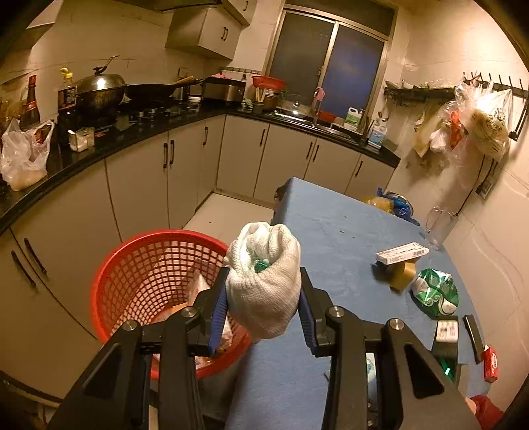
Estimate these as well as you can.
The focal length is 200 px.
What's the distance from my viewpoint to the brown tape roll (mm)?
~334 mm.
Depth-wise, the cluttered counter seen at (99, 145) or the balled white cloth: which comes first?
The balled white cloth.
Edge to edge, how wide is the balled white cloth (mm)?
~40 mm.
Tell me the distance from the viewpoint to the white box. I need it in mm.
~349 mm.
